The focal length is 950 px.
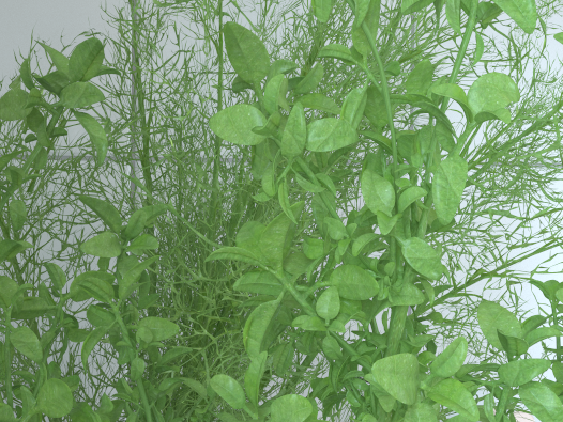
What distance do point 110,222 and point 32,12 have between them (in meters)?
0.35

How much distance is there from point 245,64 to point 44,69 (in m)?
0.38

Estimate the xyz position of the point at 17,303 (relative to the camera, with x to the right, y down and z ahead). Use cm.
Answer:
(-5, 2, 20)

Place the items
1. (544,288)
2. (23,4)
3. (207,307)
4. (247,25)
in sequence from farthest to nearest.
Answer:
(247,25) → (23,4) → (207,307) → (544,288)

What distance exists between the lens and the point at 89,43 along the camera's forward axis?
0.21 metres

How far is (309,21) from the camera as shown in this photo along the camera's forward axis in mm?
347

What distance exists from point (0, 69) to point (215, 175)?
0.87ft

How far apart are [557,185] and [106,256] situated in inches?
19.5

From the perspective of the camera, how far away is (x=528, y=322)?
224 millimetres

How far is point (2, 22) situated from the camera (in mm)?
550

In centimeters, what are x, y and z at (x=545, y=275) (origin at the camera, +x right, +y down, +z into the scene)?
(18, 4, 67)

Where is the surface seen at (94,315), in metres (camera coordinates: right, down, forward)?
(-0.04, 0.02, 0.20)

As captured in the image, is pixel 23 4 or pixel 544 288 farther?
pixel 23 4

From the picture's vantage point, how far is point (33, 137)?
0.71 feet

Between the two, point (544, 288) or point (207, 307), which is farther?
point (207, 307)

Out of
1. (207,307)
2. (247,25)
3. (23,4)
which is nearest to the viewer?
(207,307)

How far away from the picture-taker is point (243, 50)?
0.21 m

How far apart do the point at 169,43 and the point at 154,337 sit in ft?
1.31

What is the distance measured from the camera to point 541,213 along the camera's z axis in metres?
0.35

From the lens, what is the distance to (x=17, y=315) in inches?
7.8

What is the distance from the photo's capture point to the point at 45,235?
562 millimetres

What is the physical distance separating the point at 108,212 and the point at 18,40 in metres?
0.34

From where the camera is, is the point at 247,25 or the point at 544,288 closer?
the point at 544,288
